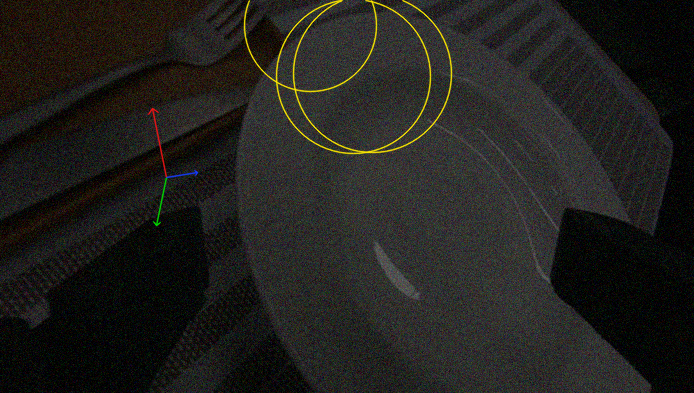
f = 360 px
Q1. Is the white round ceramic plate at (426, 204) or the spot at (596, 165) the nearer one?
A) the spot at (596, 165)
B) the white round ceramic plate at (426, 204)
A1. B

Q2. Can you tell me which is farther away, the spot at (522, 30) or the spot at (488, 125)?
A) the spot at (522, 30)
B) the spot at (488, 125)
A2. A

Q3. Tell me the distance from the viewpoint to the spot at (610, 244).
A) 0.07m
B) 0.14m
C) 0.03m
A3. A

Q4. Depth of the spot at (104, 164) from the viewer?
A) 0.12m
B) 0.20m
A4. A

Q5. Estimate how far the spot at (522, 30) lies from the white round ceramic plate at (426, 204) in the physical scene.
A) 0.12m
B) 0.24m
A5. B

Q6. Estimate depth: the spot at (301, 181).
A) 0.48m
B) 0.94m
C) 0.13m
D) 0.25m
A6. C

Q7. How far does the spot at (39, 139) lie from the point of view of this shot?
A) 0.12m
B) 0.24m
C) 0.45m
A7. A

